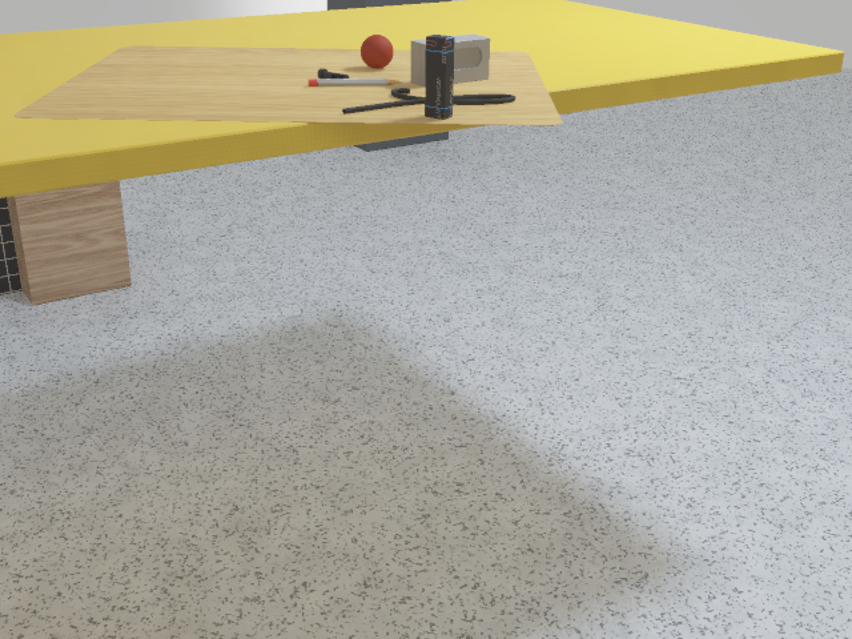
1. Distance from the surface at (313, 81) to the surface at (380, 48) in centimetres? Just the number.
12
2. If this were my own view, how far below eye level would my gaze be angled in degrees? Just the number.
25
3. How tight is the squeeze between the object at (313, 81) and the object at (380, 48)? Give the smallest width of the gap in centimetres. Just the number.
8
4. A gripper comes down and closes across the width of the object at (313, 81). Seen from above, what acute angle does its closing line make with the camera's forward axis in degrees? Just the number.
6
